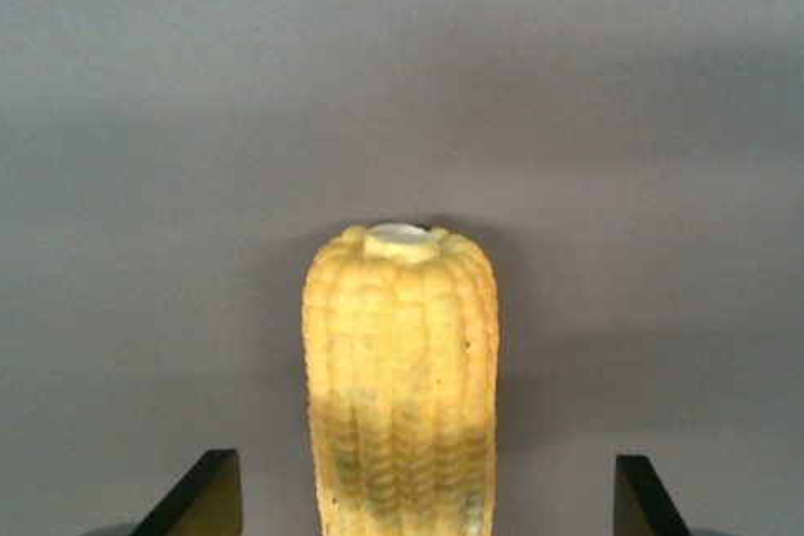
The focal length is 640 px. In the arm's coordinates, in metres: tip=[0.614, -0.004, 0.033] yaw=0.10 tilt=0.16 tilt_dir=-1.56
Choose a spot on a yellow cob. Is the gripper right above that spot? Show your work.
Yellow cob: pixel (399, 299)
Going straight down, the gripper lands at: (433, 469)
Offset right in the picture ≈ -0.006 m
Offset up in the picture ≈ 0.050 m
Picture right, in the arm's axes = (cos(yaw), sin(yaw)) = (cos(0.10), sin(0.10)) = (0.995, 0.100)
Picture up, in the arm's axes = (-sin(yaw), cos(yaw)) = (-0.100, 0.995)
Move = offset right × picture right + offset up × picture up = -0.006 × (0.995, 0.100) + 0.050 × (-0.100, 0.995) = (-0.011, 0.049) m
Target = tip + move = (0.614, -0.004) + (-0.011, 0.049) = (0.603, 0.045) m
Distance to move = √((-0.011)² + 0.049²) = 0.050 m
Lined up (within 0.02 m)? 0.050 ≥ 0.02, so no
